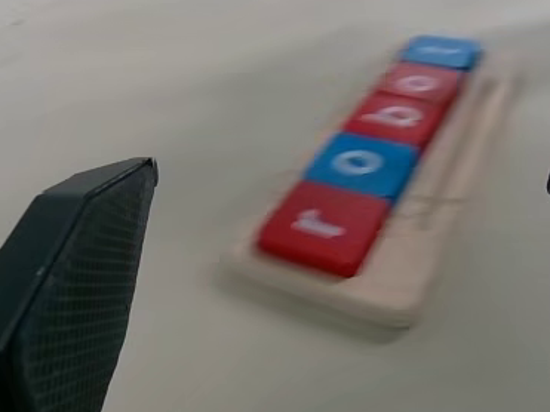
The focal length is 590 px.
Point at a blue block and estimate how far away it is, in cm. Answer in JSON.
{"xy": [365, 165], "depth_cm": 18.9}
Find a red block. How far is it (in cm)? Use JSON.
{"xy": [322, 228], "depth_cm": 16.5}
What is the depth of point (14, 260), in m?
0.064
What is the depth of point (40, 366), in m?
0.060
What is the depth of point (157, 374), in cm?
12.7
